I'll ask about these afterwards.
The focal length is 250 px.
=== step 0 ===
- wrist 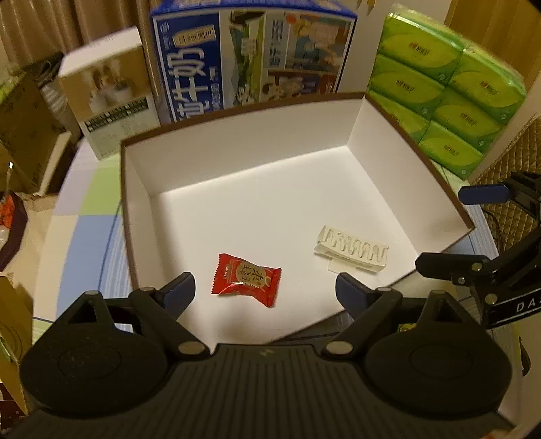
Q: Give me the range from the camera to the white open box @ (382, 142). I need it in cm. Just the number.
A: 32.5
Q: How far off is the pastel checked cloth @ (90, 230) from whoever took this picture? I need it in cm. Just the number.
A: 30.5
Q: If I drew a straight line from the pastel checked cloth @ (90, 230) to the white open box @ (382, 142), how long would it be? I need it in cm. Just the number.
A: 44.3
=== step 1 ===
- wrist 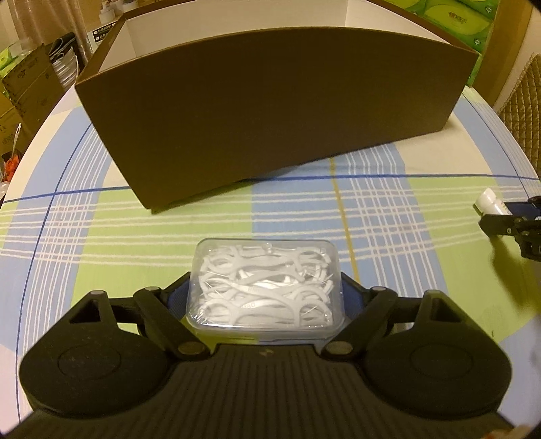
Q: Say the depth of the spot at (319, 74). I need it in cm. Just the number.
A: 13.5
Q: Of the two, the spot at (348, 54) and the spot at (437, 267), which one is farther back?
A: spot at (437, 267)
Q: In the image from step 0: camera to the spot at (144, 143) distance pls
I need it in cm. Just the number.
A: 25.8
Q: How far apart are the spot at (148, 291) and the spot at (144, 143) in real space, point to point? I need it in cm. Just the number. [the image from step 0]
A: 21.8
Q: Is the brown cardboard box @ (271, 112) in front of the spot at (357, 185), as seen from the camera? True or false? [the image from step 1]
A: true
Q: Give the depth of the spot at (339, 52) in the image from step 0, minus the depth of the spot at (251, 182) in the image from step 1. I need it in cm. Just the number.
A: 9.7
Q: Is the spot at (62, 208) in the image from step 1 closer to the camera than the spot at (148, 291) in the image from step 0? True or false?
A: false
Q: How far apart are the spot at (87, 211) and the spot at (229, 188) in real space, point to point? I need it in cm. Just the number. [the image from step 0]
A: 22.9
